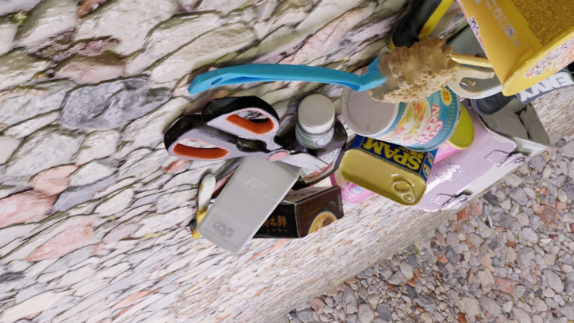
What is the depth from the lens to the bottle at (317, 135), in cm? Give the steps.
Edge pixels: (314, 93), (314, 184)
Actual size across the view: about 9.8 cm
Size in pixels = 184 - 93 = 91 px
Focal length: about 720 px
Distance from the camera = focal length * actual size / size in pixels = 720 * 9.8 / 91 = 77.5 cm
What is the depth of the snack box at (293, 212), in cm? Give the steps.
Edge pixels: (255, 234), (342, 217)
Actual size across the view: about 10.7 cm
Size in pixels = sqrt((342 - 255)^2 + (234 - 217)^2) = 89 px
Distance from the camera = focal length * actual size / size in pixels = 720 * 10.7 / 89 = 86.6 cm
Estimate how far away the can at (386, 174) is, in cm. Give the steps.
Edge pixels: (341, 159), (426, 183)
Actual size across the view: about 10.3 cm
Size in pixels = sqrt((426 - 341)^2 + (183 - 159)^2) = 88 px
Distance from the camera = focal length * actual size / size in pixels = 720 * 10.3 / 88 = 84.3 cm
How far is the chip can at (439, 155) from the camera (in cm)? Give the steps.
Edge pixels: (341, 194), (473, 123)
Actual size across the view: about 19.8 cm
Size in pixels = sqrt((473 - 341)^2 + (194 - 123)^2) = 150 px
Distance from the camera = focal length * actual size / size in pixels = 720 * 19.8 / 150 = 95.0 cm
